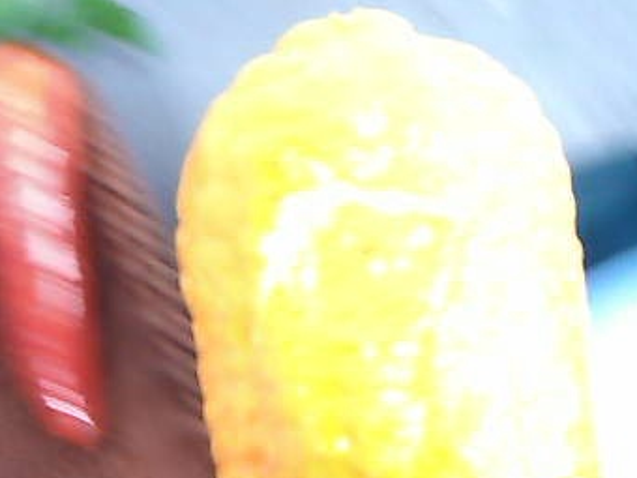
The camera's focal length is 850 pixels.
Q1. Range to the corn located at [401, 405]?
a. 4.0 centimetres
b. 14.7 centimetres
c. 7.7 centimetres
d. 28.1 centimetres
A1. c

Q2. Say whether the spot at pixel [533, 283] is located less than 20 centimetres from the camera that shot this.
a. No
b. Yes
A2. b

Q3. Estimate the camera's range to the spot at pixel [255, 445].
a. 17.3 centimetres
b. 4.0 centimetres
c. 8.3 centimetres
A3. c

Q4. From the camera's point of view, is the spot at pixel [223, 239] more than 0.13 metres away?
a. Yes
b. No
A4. b

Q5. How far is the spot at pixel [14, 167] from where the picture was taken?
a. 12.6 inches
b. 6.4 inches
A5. a

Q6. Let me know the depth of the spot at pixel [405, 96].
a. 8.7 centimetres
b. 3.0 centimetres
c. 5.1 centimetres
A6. a

